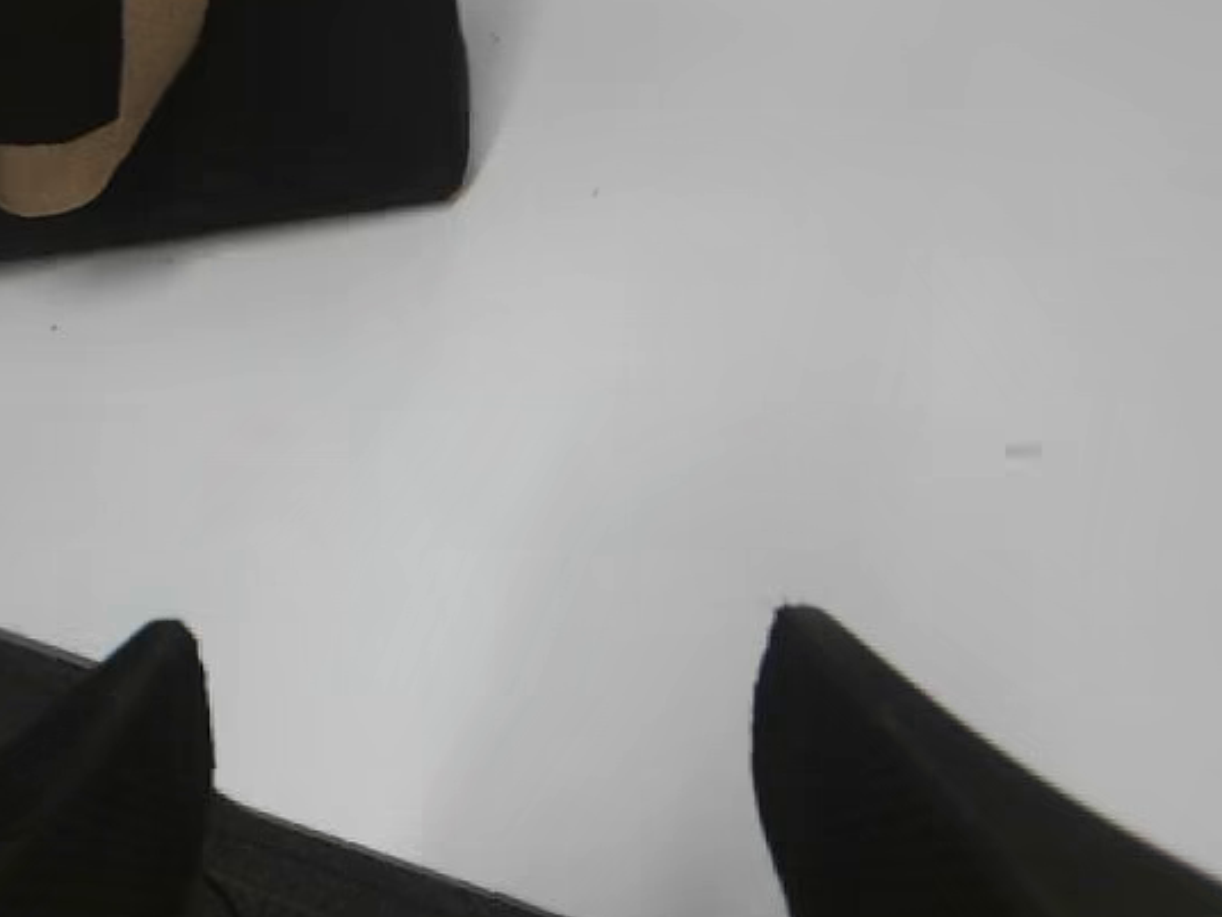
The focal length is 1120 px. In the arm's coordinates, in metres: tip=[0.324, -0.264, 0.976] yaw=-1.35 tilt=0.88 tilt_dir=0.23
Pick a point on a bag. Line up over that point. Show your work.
Bag: at (224, 103)
Where the gripper would land: (486, 893)
Gap right in the picture ≈ -0.076 m
Gap up in the picture ≈ 0.218 m
Picture right, in the arm's axes = (cos(yaw), sin(yaw)) = (cos(-1.35), sin(-1.35)) = (0.219, -0.976)
Picture up, in the arm's axes = (-sin(yaw), cos(yaw)) = (0.976, 0.219)
Move = gap right × picture right + gap up × picture up = -0.076 × (0.219, -0.976) + 0.218 × (0.976, 0.219) = (0.196, 0.122) m
New position = tip + move = (0.324, -0.264) + (0.196, 0.122) = (0.520, -0.142) m
Distance to move = √(0.196² + 0.122²) = 0.231 m
Lined up before the move (within 0.02 m)? 0.231 ≥ 0.02, so no
